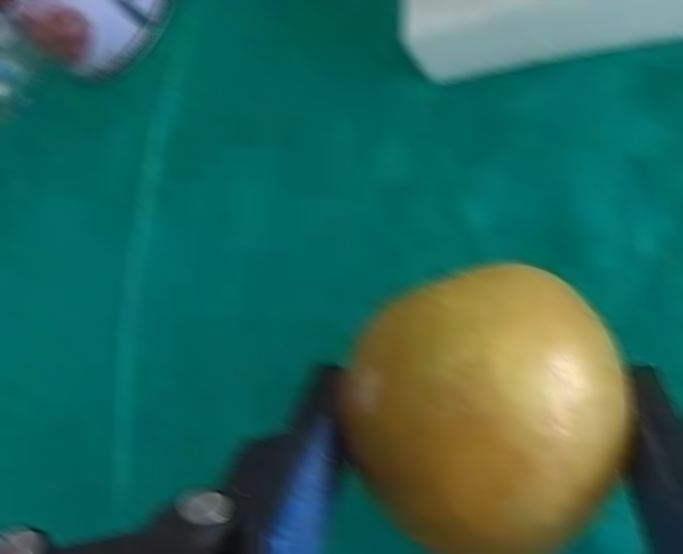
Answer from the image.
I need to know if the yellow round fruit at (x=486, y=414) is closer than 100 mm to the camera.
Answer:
yes
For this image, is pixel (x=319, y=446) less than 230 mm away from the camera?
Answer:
yes
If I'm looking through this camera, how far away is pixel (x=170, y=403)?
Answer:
193 mm
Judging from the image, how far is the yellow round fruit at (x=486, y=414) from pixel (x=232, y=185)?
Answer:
140 mm
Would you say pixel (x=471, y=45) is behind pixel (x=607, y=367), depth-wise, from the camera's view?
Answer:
yes
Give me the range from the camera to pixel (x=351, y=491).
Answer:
157 mm
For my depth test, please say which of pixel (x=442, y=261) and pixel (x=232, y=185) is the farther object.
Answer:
pixel (x=232, y=185)
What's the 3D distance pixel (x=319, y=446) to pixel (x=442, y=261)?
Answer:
77 mm
